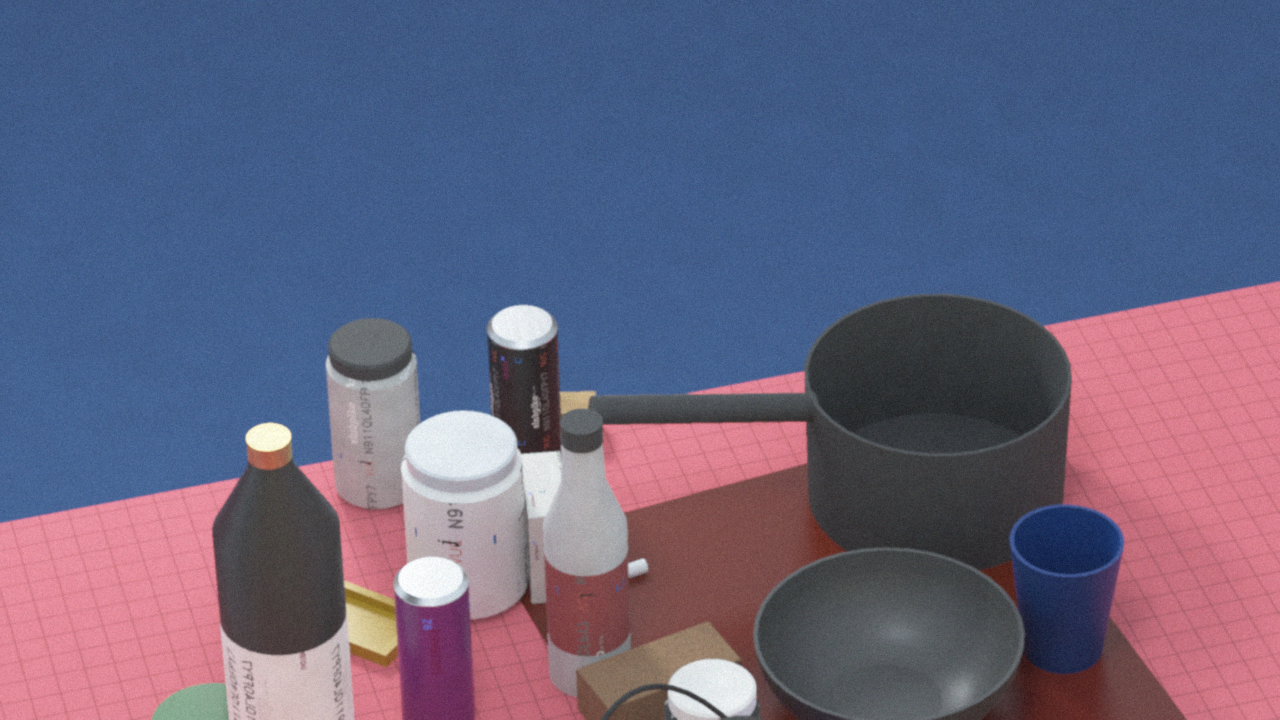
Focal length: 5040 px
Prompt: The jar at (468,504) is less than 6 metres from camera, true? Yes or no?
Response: yes

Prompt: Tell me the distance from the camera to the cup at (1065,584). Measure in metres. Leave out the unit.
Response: 3.60

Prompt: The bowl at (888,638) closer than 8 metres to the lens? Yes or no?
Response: yes

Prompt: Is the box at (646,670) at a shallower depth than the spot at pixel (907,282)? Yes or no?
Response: yes

